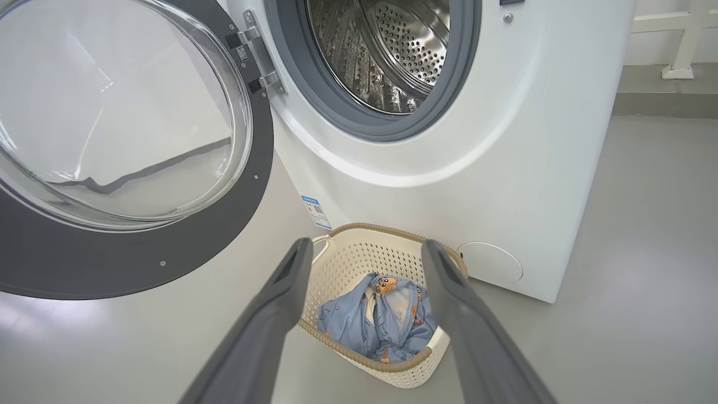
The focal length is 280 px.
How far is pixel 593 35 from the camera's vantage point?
8.46 inches

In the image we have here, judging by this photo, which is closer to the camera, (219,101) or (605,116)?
(605,116)

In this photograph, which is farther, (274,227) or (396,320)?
(274,227)

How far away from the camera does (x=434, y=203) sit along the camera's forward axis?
45.1 centimetres

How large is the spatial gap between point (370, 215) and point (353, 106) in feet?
0.73

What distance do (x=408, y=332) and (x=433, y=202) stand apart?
0.21m

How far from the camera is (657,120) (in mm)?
751

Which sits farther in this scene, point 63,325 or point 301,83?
point 63,325

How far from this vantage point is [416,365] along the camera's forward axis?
325mm

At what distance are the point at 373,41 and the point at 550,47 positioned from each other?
40.5 centimetres

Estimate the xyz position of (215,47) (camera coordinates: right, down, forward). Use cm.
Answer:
(-22.1, -24.2, 42.5)

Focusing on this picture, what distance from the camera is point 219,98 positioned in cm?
45.9

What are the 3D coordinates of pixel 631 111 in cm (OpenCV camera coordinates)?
(80.0, -26.6, 77.3)

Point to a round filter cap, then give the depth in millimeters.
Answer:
[489,263], 460 millimeters

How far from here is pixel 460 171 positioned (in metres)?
0.38

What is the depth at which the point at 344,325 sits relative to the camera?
432 mm

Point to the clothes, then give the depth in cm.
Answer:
(376, 314), 45.5 cm

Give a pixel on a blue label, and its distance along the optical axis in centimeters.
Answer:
(314,210), 73.7 centimeters

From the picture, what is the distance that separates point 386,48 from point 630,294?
0.63m

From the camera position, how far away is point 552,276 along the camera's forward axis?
1.307 feet

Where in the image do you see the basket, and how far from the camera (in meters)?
(393, 367), 0.329 meters
